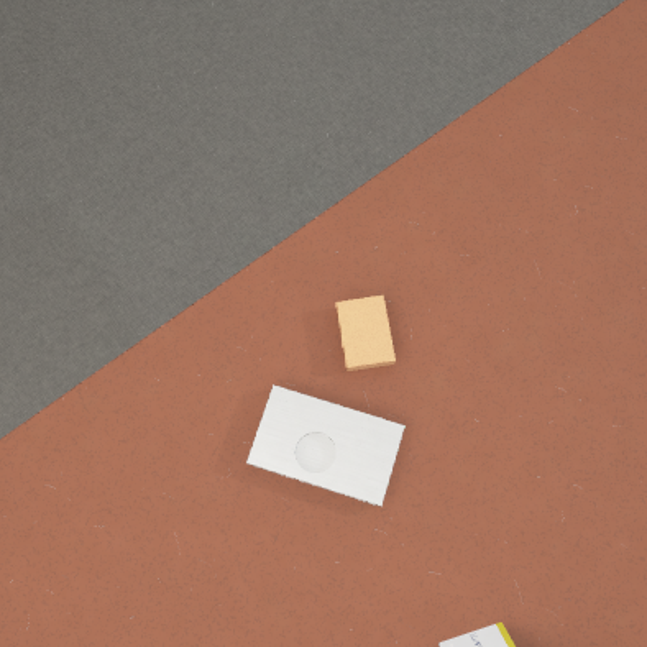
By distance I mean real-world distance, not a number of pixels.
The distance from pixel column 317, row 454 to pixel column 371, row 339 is 9.4 cm.
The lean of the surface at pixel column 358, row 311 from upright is 90 deg.
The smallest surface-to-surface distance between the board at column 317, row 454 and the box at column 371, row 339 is 2.8 cm.
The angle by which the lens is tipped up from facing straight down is 18 deg.
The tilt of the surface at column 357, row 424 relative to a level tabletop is 0 deg.
